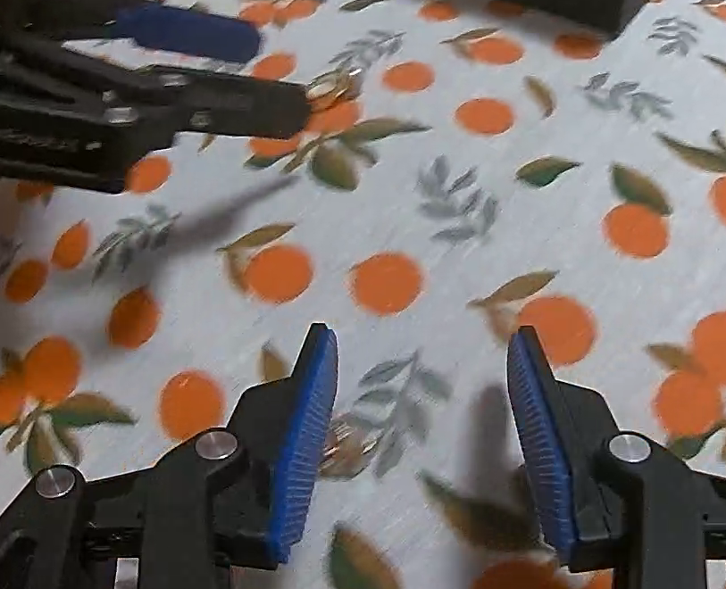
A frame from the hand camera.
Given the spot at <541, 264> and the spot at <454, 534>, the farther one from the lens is the spot at <541, 264>.
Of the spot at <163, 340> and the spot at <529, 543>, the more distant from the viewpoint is the spot at <163, 340>.
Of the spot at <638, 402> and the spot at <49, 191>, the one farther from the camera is the spot at <49, 191>.
